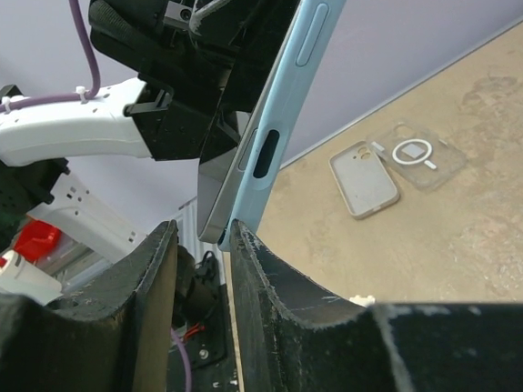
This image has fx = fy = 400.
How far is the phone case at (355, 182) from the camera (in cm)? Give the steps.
Actual size ≈ 7.5 cm
Edge pixels: (340, 191), (384, 168)
Apparent size = sqrt((384 - 340)^2 + (191 - 168)^2) = 50 px
Depth = focal length * actual size / apparent size = 400 * 7.5 / 50 = 60.0 cm
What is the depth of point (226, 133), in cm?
31.0
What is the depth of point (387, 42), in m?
0.708
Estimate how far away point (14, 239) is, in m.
1.563
